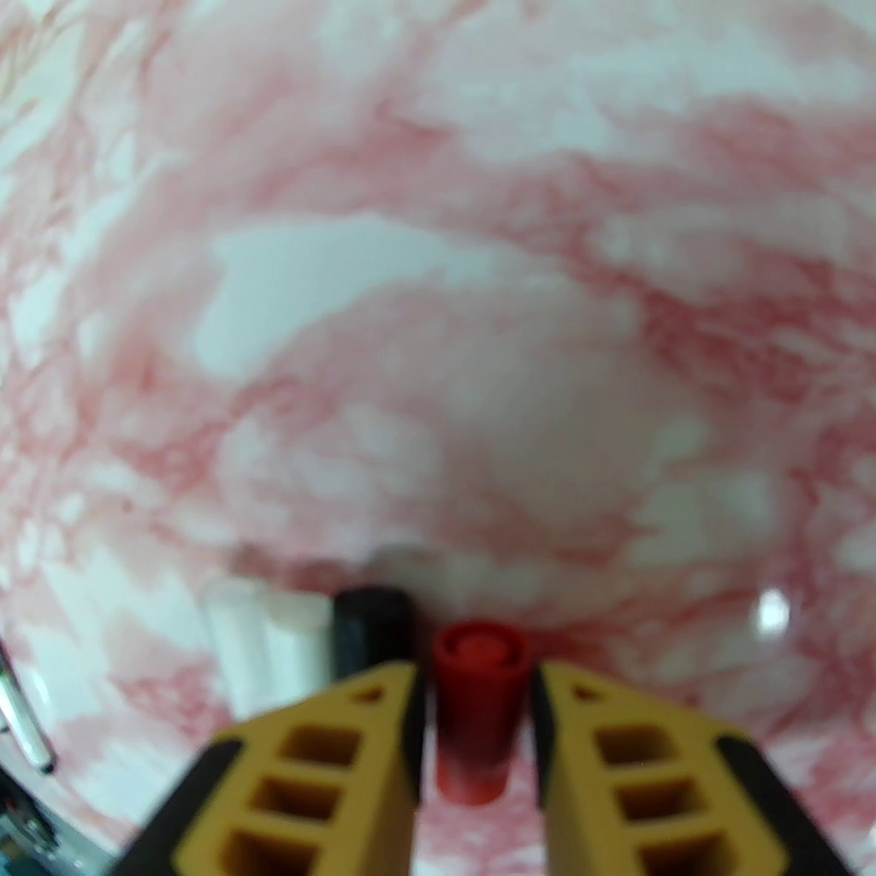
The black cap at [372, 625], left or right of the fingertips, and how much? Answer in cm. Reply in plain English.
Close to 2.1 cm left.
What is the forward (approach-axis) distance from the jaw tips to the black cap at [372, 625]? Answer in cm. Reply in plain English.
About 0.8 cm, forward only.
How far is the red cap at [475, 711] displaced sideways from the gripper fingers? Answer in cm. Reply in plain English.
Approximately 0.3 cm left.
